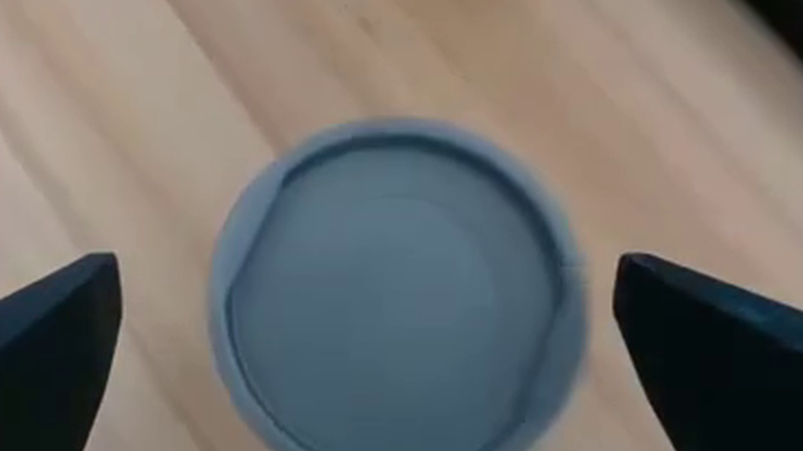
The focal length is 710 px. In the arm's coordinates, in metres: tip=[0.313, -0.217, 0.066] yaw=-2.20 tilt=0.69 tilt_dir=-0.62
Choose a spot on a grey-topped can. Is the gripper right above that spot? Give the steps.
Grey-topped can: pixel (398, 302)
Spot straight below the gripper: (369, 300)
Gap right in the picture ≈ 0.006 m
Gap up in the picture ≈ -0.001 m
Picture right, in the arm's axes = (cos(yaw), sin(yaw)) = (cos(-2.20), sin(-2.20)) = (-0.589, -0.808)
Picture up, in the arm's axes = (-sin(yaw), cos(yaw)) = (0.808, -0.589)
Move = gap right × picture right + gap up × picture up = 0.006 × (-0.589, -0.808) + (-0.001) × (0.808, -0.589) = (-0.004, -0.004) m
New position = tip + move = (0.313, -0.217) + (-0.004, -0.004) = (0.309, -0.221) m
Distance to move = √((-0.004)² + (-0.004)²) = 0.006 m
Lined up (within 0.02 m)? 0.006 < 0.02, so yes
